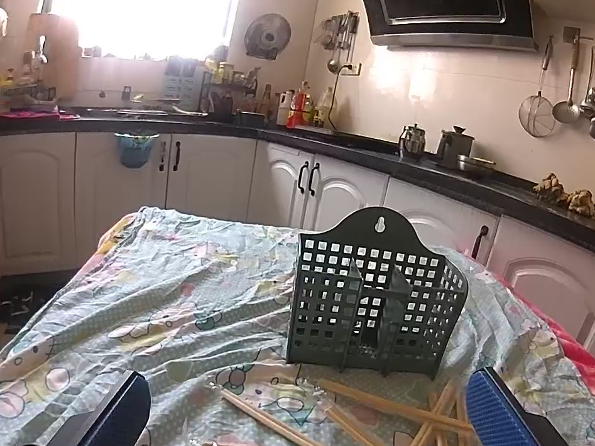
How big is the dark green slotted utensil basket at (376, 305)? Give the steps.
Actual size ≈ 17.7 cm
Edges: (371, 370), (390, 209)
Apparent size = √((390 − 371)² + (370 − 209)²) = 162 px
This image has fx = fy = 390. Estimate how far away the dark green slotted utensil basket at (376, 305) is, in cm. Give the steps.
Depth = focal length × actual size / apparent size = 390 × 17.7 / 162 = 42.6 cm
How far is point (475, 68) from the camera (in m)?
1.350
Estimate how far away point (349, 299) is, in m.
0.373
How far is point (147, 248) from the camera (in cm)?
61.9
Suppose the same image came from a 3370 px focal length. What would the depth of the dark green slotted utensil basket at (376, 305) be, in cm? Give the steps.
Depth = focal length × actual size / apparent size = 3370 × 17.7 / 162 = 368.2 cm
